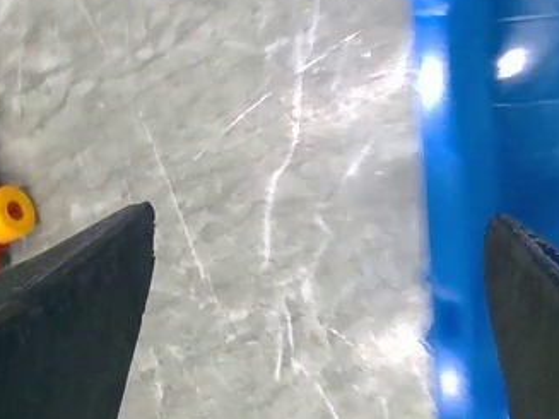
Q1. Report the point-to-point distance between the surface at (503, 158) and the surface at (17, 230).
A: 47 centimetres
B: 93 centimetres
C: 24 centimetres
A1. C

Q2. Tell me the distance between the camera and the surface at (353, 301).
A: 31 centimetres
B: 66 centimetres
C: 45 centimetres
A2. A

Q3. Distance of the surface at (118, 11) from camera < 74 centimetres?
A: No
B: Yes
A3. B

Q4. The surface at (223, 399): more than 60 centimetres from the lens or not?
A: No
B: Yes
A4. A

Q5. Estimate the distance from the camera to the surface at (17, 230).
A: 68 centimetres
B: 36 centimetres
A5. B

Q6. Taking depth into account, what's the distance between the surface at (118, 11) and the surface at (496, 329)?
A: 6 centimetres
B: 12 centimetres
C: 26 centimetres
A6. C

